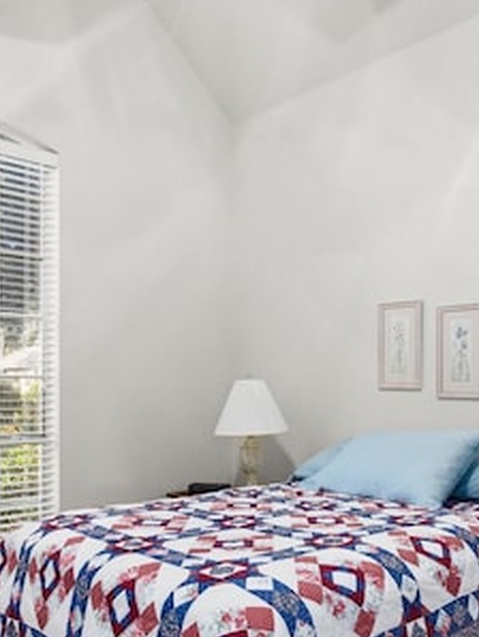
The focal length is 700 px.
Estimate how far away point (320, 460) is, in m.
3.609
